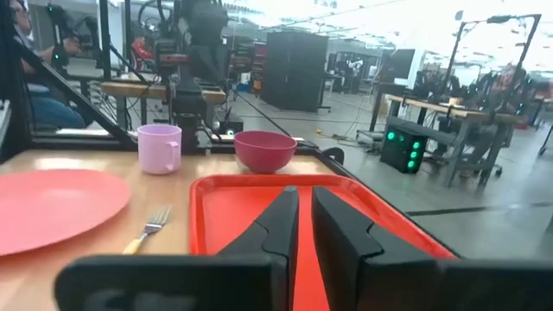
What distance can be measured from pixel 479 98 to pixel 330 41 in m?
3.038

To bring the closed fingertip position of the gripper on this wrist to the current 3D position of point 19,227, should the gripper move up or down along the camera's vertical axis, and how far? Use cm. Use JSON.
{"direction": "down", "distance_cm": 8.2}

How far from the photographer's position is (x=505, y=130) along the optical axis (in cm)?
330.4

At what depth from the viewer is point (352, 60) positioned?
5556 mm

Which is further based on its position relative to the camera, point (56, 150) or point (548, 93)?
point (548, 93)

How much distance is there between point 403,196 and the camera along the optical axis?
9.329 feet

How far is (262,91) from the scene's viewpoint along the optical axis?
230.95 inches

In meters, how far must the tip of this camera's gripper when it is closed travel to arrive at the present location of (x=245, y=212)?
0.383

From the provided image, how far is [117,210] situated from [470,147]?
4108 millimetres

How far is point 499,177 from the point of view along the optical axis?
3.754 metres

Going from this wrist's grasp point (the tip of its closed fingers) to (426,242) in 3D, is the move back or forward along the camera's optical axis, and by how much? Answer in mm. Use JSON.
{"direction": "forward", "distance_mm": 318}

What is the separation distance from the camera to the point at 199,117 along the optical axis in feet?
2.393

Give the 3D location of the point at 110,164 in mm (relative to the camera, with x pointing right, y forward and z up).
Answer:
(-365, 608, -23)

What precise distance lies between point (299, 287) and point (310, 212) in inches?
7.26

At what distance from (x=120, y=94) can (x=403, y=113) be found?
394.9 centimetres

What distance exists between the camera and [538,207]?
2.933m

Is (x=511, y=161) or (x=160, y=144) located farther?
(x=511, y=161)

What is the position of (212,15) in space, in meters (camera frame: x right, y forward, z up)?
(-0.113, 0.496, 0.248)

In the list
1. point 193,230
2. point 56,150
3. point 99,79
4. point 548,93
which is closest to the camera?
point 193,230

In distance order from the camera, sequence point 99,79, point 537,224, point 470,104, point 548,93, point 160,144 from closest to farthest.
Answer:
point 160,144 < point 99,79 < point 537,224 < point 470,104 < point 548,93

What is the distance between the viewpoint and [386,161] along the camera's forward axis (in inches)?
151.16

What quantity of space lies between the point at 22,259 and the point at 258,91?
18.920ft

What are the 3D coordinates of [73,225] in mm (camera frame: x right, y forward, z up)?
(-289, 391, -101)

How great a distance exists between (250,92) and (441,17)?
3606 mm

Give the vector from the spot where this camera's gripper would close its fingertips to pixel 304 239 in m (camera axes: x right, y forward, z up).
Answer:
(0.033, 0.313, -0.111)

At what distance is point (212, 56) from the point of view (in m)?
0.499

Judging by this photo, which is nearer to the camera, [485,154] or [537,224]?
[537,224]
